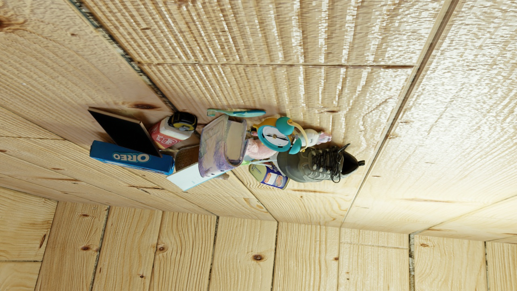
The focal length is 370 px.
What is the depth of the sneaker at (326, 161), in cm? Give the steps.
Edges: (280, 169), (365, 160)
True size parallel to the image plane ≈ 22.0 cm
Size in the image = √((365 - 280)² + (169 - 160)²) = 85 px
Depth = focal length × true size / size in the image = 370 × 22.0 / 85 = 95.8 cm
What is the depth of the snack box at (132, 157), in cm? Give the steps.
Edges: (90, 149), (174, 166)
True size parallel to the image plane ≈ 27.6 cm
Size in the image = √((174 - 90)² + (166 - 149)²) = 86 px
Depth = focal length × true size / size in the image = 370 × 27.6 / 86 = 118.7 cm
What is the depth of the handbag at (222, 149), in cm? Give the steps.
Edges: (222, 114), (222, 173)
True size parallel to the image plane ≈ 14.1 cm
Size in the image = 173 - 114 = 59 px
Depth = focal length × true size / size in the image = 370 × 14.1 / 59 = 88.4 cm
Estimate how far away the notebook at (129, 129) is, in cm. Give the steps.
Edges: (87, 109), (161, 156)
True size parallel to the image plane ≈ 23.3 cm
Size in the image = √((161 - 87)² + (156 - 109)²) = 88 px
Depth = focal length × true size / size in the image = 370 × 23.3 / 88 = 98.0 cm
